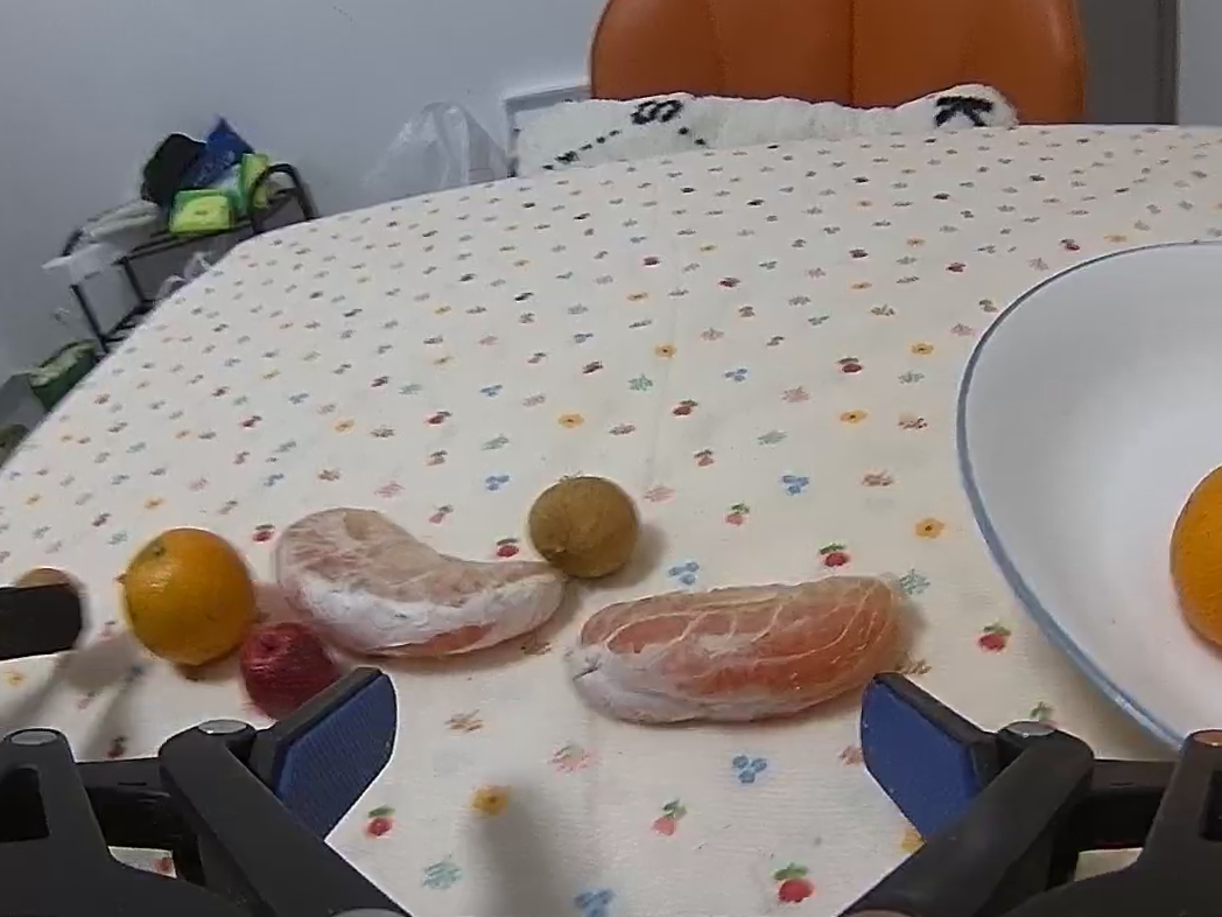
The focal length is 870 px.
the small brown-green fruit at (x=584, y=526) how wide

1.1 inches

How far are the small brown-green fruit at (x=584, y=526) and the white plate at (x=1140, y=369) from each other?

6.3 inches

